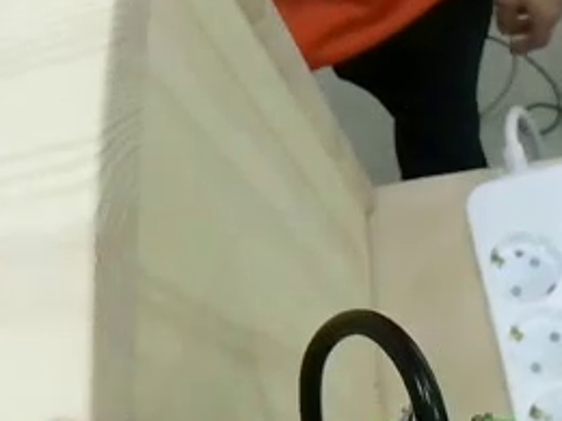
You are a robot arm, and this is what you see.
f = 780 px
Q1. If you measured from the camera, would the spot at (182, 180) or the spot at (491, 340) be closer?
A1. That would be the spot at (182, 180).

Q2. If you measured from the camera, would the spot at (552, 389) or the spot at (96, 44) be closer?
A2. That would be the spot at (96, 44).

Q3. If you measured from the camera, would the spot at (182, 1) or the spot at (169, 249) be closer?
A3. That would be the spot at (169, 249).

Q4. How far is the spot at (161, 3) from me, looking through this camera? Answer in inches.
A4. That's 8.2 inches.

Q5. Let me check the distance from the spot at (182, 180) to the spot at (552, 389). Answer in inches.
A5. Approximately 9.1 inches.

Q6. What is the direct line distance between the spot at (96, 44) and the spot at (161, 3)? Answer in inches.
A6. About 1.3 inches, straight-line.

